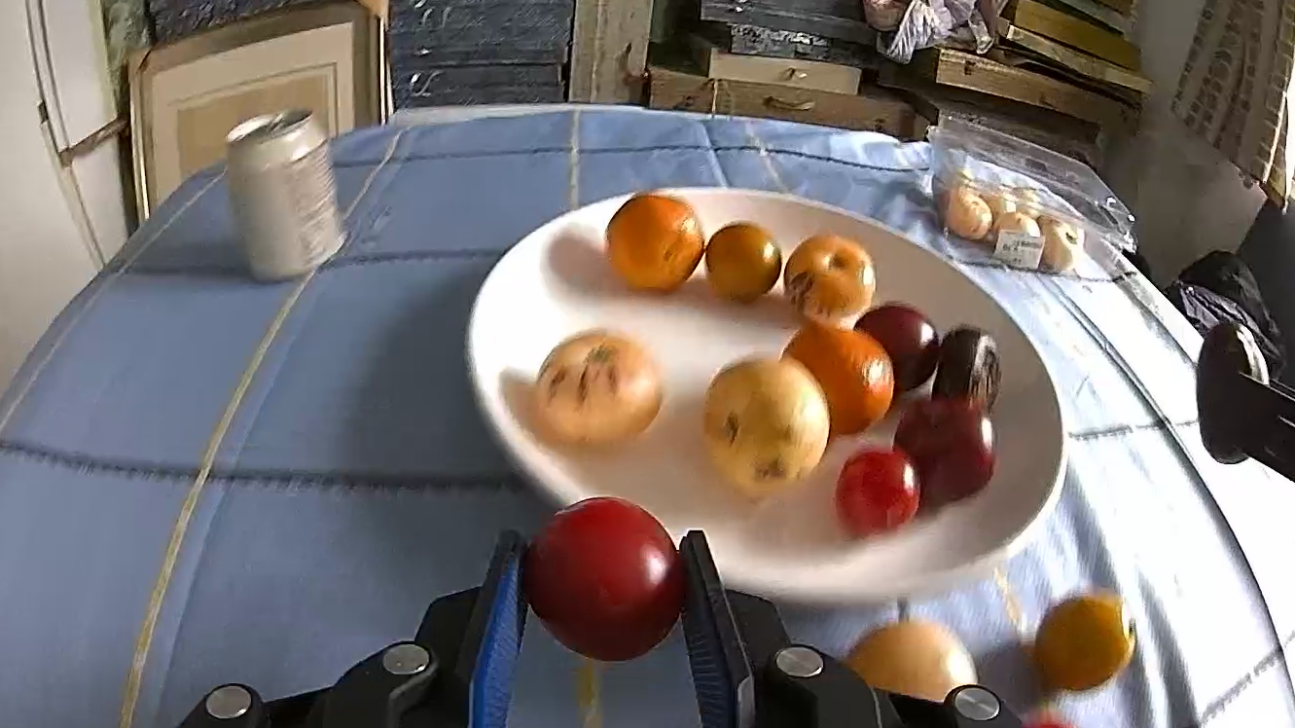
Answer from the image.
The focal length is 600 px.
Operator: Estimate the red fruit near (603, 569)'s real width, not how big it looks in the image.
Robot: Roughly 3.2 cm.
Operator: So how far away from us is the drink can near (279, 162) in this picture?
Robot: That's 26.8 cm.
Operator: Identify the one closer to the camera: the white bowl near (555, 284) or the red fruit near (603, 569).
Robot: The red fruit, I think.
